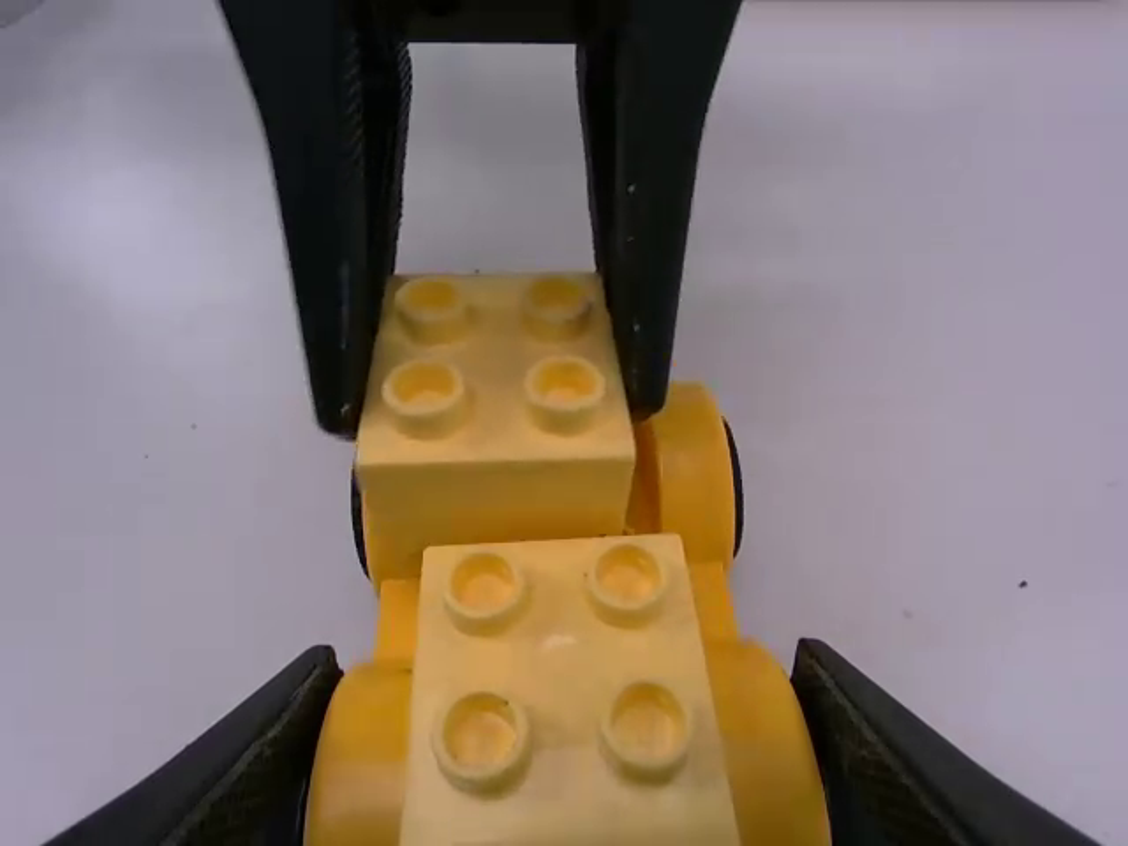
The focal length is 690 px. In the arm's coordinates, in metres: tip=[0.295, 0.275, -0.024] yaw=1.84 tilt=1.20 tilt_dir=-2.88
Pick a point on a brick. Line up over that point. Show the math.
Brick: pixel (497, 399)
Spot straight below the gripper: (571, 684)
Gap right in the image ≈ -0.008 m
Gap up in the image ≈ 0.022 m
Image right, in the arm's axes = (cos(yaw), sin(yaw)) = (cos(1.84), sin(1.84)) = (-0.266, 0.964)
Image up, in the arm's axes = (-sin(yaw), cos(yaw)) = (-0.964, -0.266)
Move = gap right · image right + gap up · image up = -0.008 · (-0.266, 0.964) + 0.022 · (-0.964, -0.266) = (-0.019, -0.014) m
Target = tip + move = (0.295, 0.275) + (-0.019, -0.014) = (0.276, 0.261) m
Distance to move = √((-0.019)² + (-0.014)²) = 0.024 m
Lined up before moving (within 0.02 m)? 0.024 ≥ 0.02, so no
